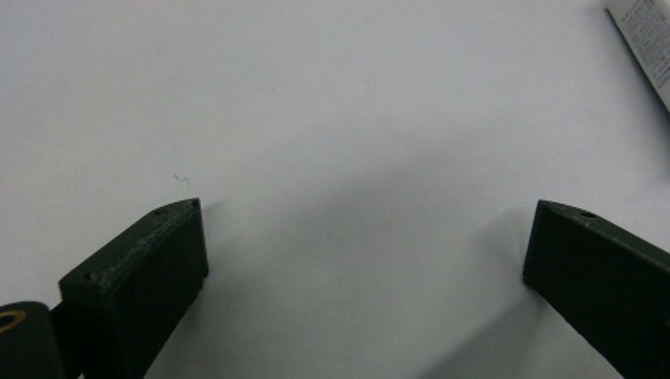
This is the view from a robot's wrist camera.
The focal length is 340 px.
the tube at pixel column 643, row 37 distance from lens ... 12.6 centimetres
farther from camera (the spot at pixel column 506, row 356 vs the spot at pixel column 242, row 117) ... the spot at pixel column 242, row 117
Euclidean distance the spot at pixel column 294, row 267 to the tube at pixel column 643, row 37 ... 15.1 centimetres
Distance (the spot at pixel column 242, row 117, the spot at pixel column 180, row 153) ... 2.5 centimetres
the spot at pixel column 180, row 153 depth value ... 11.9 centimetres
